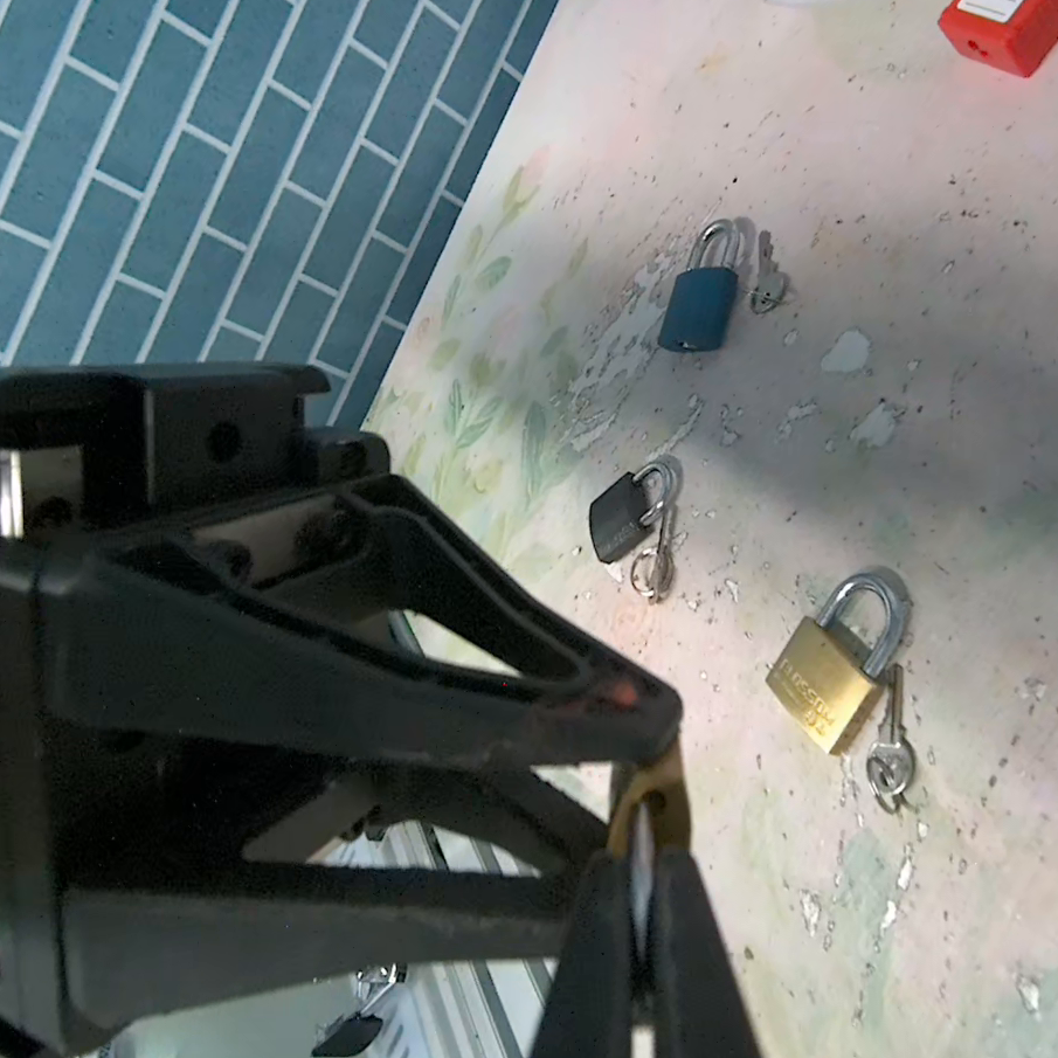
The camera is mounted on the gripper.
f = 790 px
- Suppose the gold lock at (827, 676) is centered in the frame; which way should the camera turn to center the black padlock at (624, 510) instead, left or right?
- left
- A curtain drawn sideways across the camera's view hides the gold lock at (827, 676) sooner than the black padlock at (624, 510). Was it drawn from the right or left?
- right
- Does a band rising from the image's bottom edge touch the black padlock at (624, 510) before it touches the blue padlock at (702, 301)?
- yes
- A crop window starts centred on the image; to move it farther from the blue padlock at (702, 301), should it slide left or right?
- left
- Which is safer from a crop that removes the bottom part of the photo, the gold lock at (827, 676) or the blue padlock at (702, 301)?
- the blue padlock
